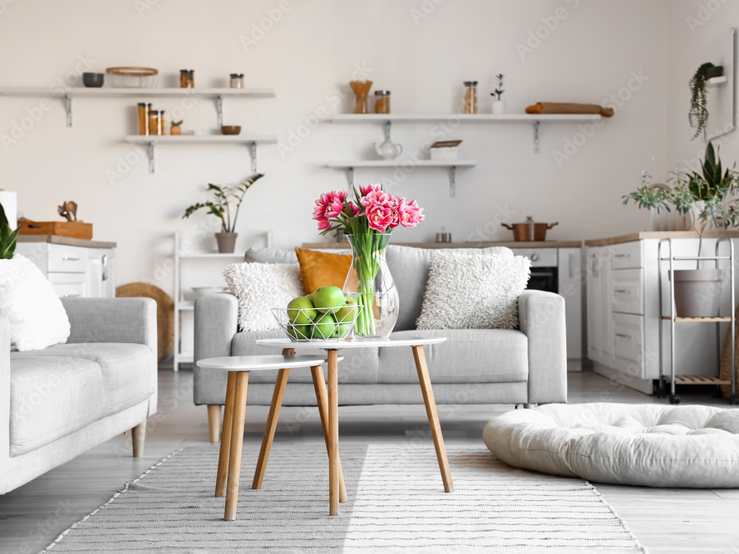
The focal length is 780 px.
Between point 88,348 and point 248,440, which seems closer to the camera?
point 88,348

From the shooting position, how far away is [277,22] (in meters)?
5.88

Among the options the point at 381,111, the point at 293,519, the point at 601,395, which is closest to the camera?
the point at 293,519

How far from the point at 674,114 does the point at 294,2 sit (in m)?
2.93

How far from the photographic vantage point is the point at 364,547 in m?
1.83

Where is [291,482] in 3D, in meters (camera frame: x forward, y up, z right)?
(2.47, -0.65, -0.25)

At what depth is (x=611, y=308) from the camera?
4905 mm

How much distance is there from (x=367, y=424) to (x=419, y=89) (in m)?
3.15

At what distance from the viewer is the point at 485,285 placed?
341cm

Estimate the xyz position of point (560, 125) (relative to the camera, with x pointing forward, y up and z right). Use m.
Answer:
(5.86, 1.14, 1.44)

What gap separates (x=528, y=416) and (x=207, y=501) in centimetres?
116

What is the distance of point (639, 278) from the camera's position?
4315 millimetres

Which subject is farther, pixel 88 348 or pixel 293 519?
pixel 88 348

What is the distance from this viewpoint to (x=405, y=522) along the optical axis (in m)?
2.03

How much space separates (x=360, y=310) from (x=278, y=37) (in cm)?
416

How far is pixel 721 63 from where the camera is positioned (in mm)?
4769

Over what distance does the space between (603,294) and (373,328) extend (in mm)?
3184

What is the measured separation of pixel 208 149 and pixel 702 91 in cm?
347

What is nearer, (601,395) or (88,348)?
(88,348)

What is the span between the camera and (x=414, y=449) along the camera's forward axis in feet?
9.61

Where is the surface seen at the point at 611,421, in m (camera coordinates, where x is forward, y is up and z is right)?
(2.92, -0.54, 0.91)

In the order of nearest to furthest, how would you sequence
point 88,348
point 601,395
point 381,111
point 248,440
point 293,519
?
point 293,519, point 88,348, point 248,440, point 601,395, point 381,111

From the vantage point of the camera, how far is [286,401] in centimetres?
314
